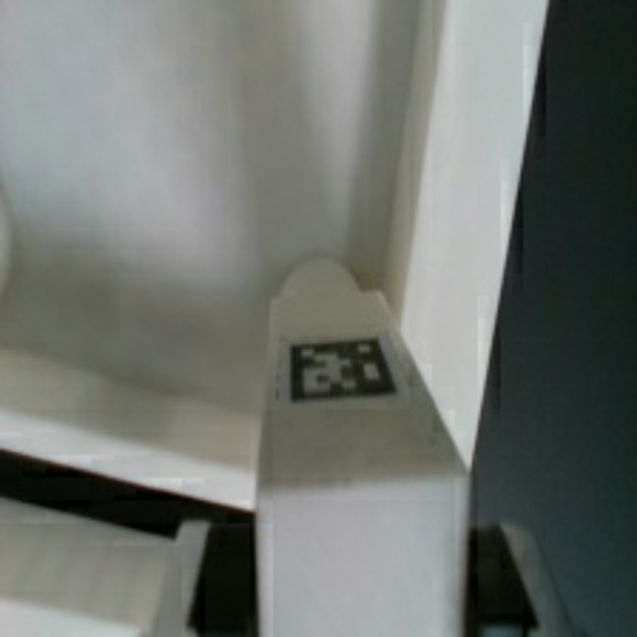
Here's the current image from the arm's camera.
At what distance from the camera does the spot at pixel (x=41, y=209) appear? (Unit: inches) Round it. 5 in.
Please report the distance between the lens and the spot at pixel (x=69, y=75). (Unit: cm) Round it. 14 cm.
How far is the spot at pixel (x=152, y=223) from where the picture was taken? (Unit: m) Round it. 0.14 m.
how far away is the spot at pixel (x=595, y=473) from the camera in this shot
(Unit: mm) 171 mm.
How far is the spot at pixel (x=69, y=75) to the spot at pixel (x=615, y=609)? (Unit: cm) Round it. 23 cm.
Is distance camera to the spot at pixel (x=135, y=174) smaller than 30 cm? Yep.
